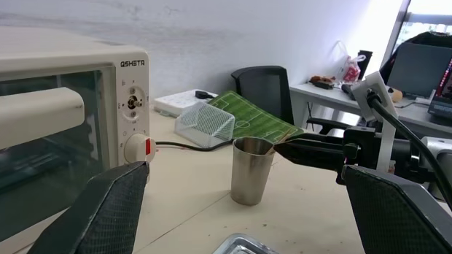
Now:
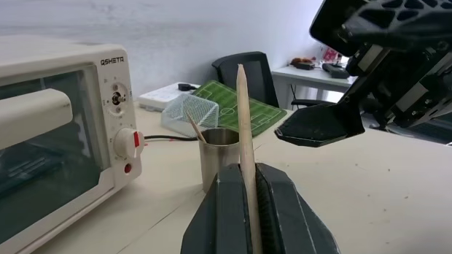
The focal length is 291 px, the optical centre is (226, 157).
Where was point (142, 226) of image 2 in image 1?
[144, 238]
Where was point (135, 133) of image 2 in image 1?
[148, 140]
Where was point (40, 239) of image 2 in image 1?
hidden
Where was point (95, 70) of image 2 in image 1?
[114, 71]
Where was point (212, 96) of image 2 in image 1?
[229, 107]
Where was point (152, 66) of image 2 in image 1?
[171, 71]
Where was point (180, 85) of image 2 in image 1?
[197, 93]
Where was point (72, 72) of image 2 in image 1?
[89, 72]
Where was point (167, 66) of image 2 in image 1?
[186, 72]
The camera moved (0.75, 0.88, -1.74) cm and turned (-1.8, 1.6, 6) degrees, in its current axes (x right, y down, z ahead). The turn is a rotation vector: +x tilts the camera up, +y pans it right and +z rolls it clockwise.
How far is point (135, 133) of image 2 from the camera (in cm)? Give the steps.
In image 1: (148, 140)
Lens distortion: small
With the camera's turn undone = (148, 140) rotated by (1.8, -1.6, -6) degrees = (137, 139)
Parallax in y = 139 − 133 = 6 px, too small to triangulate
Depth ≈ 33.8 cm
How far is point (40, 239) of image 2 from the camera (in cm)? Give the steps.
In image 1: hidden, so can't triangulate
Depth ≈ 26.7 cm
